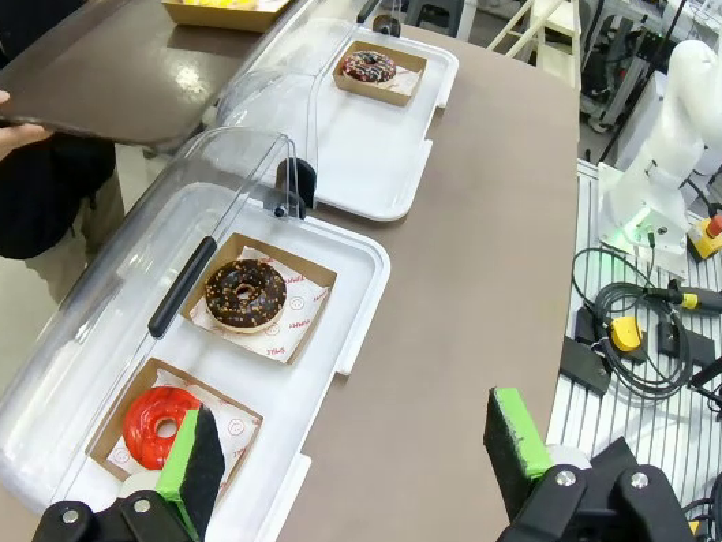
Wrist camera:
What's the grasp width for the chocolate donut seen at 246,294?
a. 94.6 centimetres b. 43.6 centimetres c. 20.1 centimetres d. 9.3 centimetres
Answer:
d
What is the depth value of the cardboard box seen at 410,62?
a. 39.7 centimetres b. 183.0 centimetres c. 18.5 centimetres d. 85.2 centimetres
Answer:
d
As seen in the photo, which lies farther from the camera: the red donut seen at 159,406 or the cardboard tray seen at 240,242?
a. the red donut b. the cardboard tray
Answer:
b
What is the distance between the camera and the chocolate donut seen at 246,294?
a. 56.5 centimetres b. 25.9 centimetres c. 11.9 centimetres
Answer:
a
